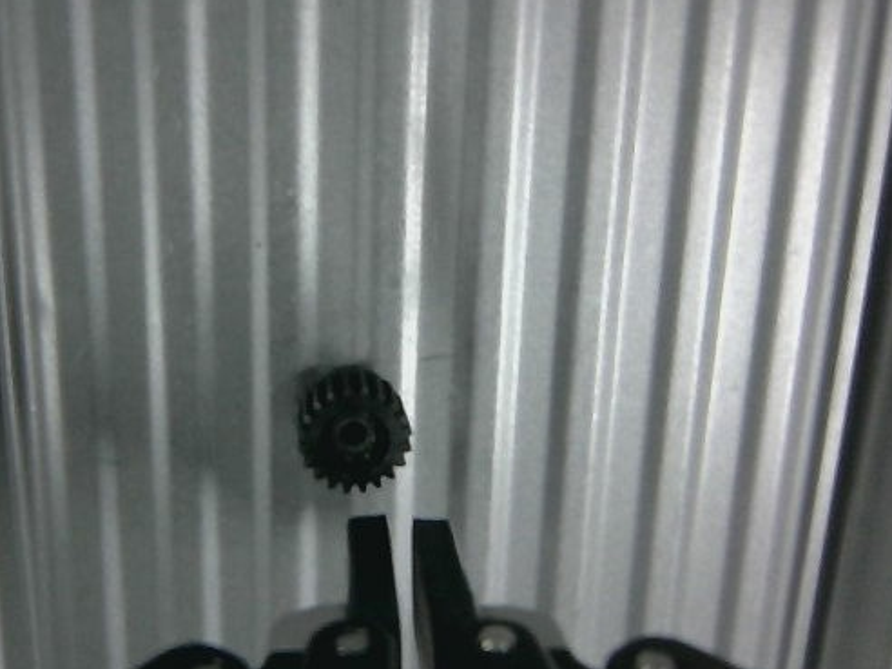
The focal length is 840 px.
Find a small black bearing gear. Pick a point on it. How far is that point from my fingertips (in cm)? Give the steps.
Where the fingertips would meet: pixel (399, 571), depth ~ 16.0 cm
Small black bearing gear: pixel (352, 417), depth ~ 15.9 cm
Ahead = object depth - fingertip depth = 15.9 - 16.0 = -0.1 cm
Right of the fingertips ~ -0.9 cm
Down from the fingertips ~ -2.9 cm
Total distance = sqrt(ahead**2 + right**2 + down**2) = sqrt((-0.1)**2 + (-0.9)**2 + (-2.9)**2) = 3.0 cm
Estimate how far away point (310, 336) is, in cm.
16.4
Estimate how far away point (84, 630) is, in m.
0.176
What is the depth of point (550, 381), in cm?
16.8
